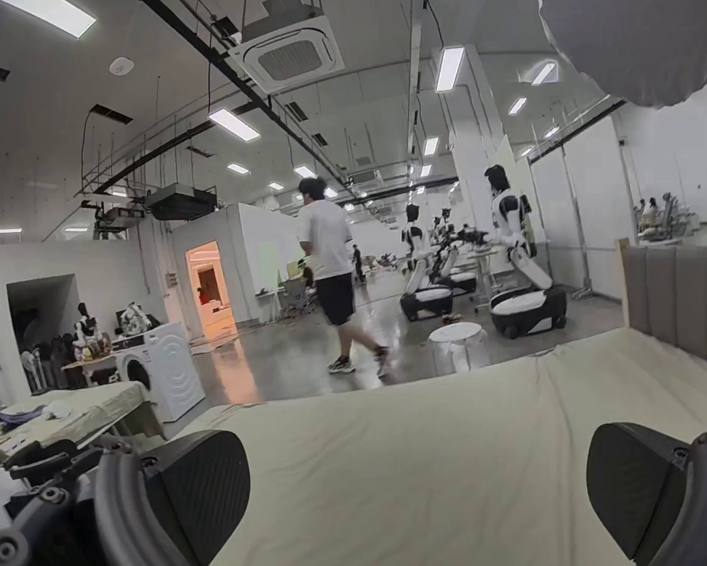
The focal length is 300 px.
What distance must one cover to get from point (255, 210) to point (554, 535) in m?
8.769

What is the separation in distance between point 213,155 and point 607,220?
1017.3 cm

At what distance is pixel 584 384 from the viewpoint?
2.261ft

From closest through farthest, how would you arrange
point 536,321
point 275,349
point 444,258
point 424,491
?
point 424,491 < point 536,321 < point 275,349 < point 444,258

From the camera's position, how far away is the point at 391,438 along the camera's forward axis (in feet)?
2.619

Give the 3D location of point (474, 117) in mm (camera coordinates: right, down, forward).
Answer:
(2464, -3619, 5544)

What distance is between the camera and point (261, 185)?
908.3 cm

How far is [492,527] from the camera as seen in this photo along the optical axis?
14.94 inches

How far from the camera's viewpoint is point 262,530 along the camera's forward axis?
1.687 ft

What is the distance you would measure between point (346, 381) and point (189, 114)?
21.489ft

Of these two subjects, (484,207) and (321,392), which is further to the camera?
(484,207)

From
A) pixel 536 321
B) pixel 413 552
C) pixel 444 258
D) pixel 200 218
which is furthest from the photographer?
pixel 200 218

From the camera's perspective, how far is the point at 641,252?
758 mm

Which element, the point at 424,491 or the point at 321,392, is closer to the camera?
the point at 424,491

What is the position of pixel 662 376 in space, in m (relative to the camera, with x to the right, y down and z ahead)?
(0.856, 0.273, 0.516)

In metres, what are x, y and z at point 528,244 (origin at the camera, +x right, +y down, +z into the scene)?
(1.578, -0.362, 2.435)

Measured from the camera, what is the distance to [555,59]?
16.884 ft

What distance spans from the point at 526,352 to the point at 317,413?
5.946 feet

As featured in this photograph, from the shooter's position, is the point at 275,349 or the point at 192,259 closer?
the point at 275,349

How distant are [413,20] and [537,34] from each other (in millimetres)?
3682

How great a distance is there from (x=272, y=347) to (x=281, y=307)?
3.186 m

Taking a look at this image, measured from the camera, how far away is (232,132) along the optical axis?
4364mm

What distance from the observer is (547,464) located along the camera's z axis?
18.59 inches
